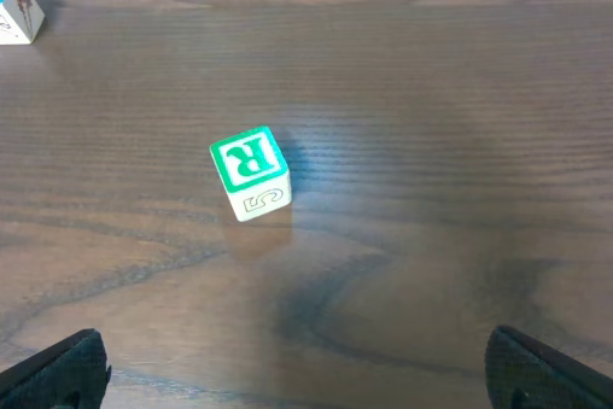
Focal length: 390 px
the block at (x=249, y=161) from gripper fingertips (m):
0.11
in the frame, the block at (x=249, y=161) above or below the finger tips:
above
